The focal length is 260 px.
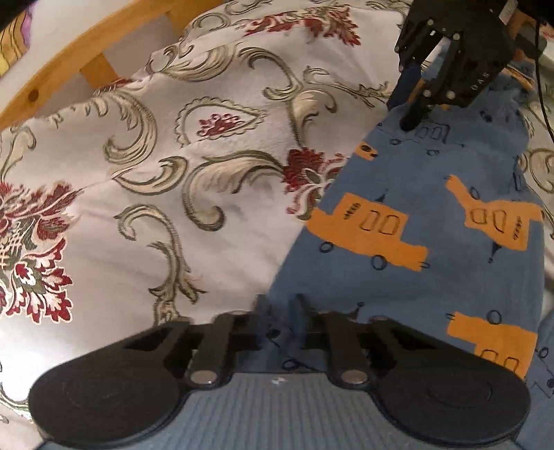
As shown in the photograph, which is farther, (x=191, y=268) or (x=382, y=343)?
(x=191, y=268)

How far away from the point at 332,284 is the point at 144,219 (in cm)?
11.9

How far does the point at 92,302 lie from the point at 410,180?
0.756 ft

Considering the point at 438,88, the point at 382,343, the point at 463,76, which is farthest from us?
the point at 438,88

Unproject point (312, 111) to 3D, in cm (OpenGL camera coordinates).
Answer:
(2.8, 10.8, -19.7)

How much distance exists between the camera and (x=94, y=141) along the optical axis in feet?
0.554

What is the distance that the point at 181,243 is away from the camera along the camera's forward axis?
151mm

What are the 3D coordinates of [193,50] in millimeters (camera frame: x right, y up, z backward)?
(-100, 221, -229)

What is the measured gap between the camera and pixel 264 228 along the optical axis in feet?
0.549

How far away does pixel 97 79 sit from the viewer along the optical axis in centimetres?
27.3

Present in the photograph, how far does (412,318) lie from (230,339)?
10.0 centimetres

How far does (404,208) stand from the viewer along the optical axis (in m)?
0.158

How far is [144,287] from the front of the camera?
0.142 m

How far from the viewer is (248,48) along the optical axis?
188 mm

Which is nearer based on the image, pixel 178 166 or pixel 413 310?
pixel 413 310

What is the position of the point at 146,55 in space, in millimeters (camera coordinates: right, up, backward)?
(-230, 319, -315)

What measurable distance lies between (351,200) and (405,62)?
15.3cm

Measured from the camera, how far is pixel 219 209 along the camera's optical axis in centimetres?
15.9

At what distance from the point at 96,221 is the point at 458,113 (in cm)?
30.2

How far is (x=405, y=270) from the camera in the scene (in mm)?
139

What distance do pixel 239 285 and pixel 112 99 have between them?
195mm

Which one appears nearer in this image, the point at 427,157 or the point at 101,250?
the point at 101,250

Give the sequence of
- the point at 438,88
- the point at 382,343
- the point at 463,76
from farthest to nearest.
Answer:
the point at 438,88 > the point at 463,76 > the point at 382,343
